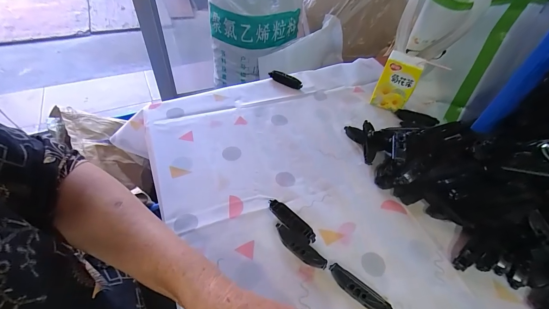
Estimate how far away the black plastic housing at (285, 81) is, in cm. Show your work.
Opposite edges: (268, 72), (302, 86)
True span ≈ 8.2 cm
Span in the image = √((302 - 268)² + (86 - 72)²) = 37 px
Focal length ≈ 280 px
Depth = focal length · true span / span in the image = 280 · 8.2 / 37 = 62.1 cm
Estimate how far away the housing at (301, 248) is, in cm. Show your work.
Opposite edges: (276, 225), (325, 267)
True span ≈ 8.6 cm
Span in the image = √((325 - 276)² + (267 - 225)²) = 65 px
Depth = focal length · true span / span in the image = 280 · 8.6 / 65 = 37.0 cm
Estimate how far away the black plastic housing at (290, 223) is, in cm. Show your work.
Opposite edges: (268, 201), (315, 241)
True span ≈ 8.6 cm
Span in the image = √((315 - 268)² + (241 - 201)²) = 62 px
Depth = focal length · true span / span in the image = 280 · 8.6 / 62 = 38.8 cm
